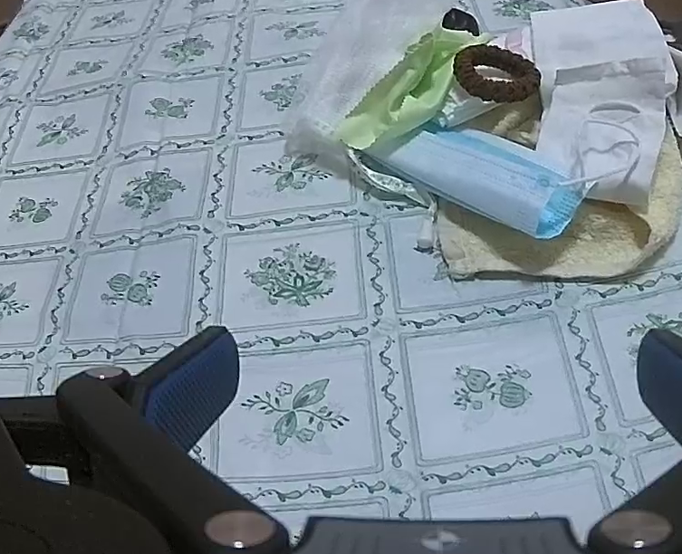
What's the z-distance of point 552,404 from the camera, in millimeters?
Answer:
319 millimeters
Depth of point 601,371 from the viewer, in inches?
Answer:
12.7 inches
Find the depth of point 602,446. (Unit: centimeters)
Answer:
30.1 centimeters
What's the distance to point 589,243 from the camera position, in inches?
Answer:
14.4 inches
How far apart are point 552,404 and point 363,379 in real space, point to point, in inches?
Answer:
3.8 inches
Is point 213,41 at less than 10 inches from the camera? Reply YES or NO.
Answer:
NO
